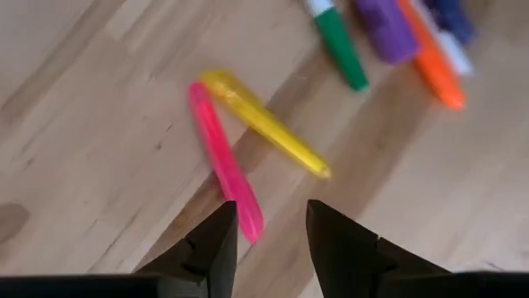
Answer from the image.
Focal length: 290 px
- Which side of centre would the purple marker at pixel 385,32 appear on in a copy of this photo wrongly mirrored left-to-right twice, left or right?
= right
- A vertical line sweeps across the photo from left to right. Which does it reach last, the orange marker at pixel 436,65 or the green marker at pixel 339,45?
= the orange marker
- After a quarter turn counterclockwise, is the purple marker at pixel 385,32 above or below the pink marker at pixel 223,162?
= above
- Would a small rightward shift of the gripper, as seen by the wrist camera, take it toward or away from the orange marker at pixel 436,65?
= toward
